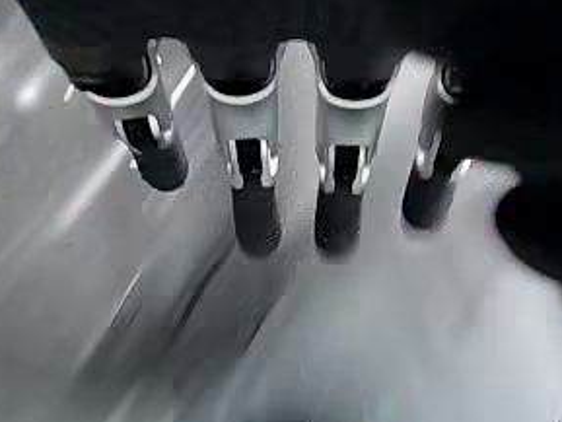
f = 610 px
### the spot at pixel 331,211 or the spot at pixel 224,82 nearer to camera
The spot at pixel 224,82

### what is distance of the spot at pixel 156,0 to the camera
Around 85 mm

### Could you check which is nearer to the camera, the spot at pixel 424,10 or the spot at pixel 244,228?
The spot at pixel 424,10

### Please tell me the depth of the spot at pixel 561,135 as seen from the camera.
Around 64 mm

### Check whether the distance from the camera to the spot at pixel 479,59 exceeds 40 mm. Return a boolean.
True

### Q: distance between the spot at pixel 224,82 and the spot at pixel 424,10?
Around 77 mm

